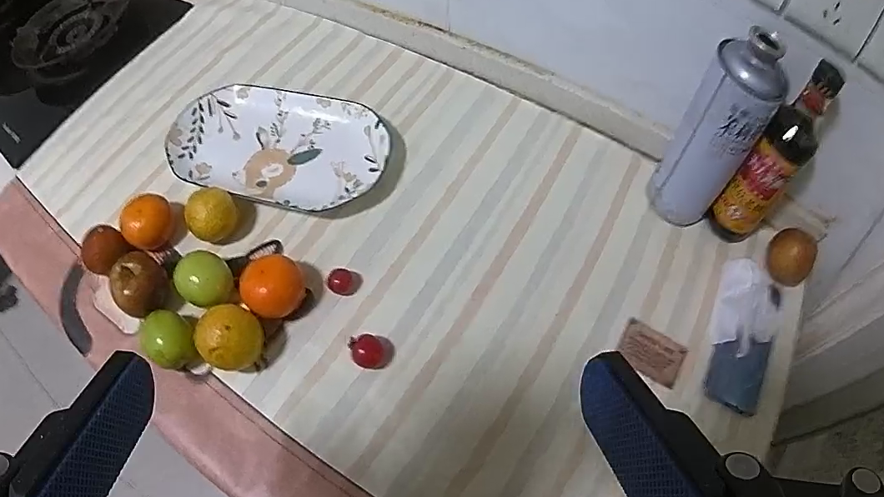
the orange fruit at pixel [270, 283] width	6.3 centimeters
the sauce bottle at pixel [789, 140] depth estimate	36.0 centimeters
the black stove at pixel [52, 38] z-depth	78.1 centimeters
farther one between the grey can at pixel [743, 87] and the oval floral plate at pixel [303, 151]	the oval floral plate
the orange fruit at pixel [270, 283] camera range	47.3 centimeters
